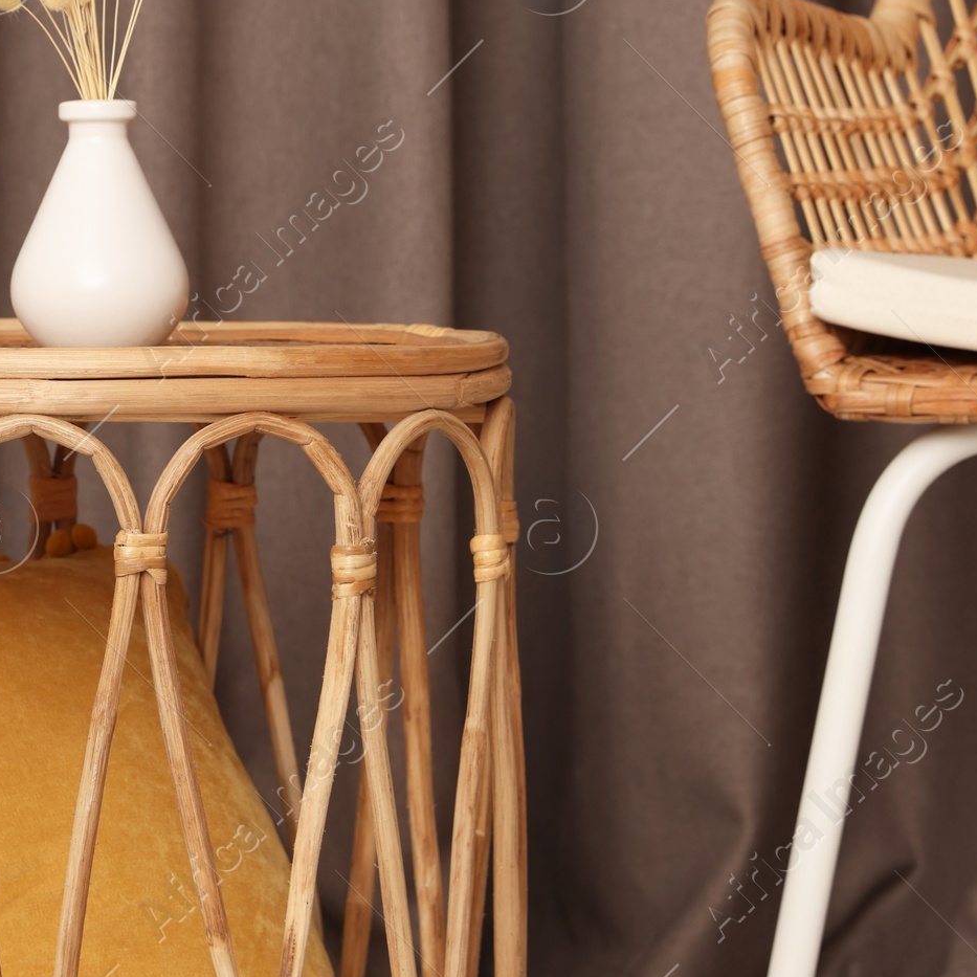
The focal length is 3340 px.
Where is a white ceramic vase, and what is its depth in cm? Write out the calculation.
Pixel: (100, 242)
Edge pixels: (97, 102), (100, 342)
Size in pixels = sqrt((100 - 97)**2 + (342 - 102)**2) = 240 px
Physical size ~ 11.9 cm
Depth = focal length * physical size / size in pixels = 3340 * 11.9 / 240 = 165.6 cm
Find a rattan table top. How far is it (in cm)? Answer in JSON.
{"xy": [100, 373], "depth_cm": 152.6}
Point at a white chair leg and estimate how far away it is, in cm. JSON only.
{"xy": [828, 817], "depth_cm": 172.7}
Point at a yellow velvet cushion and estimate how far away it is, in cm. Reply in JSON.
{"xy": [125, 968], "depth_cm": 162.9}
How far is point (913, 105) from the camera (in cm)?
198.9
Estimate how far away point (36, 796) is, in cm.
164.6
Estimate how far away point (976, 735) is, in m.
2.155
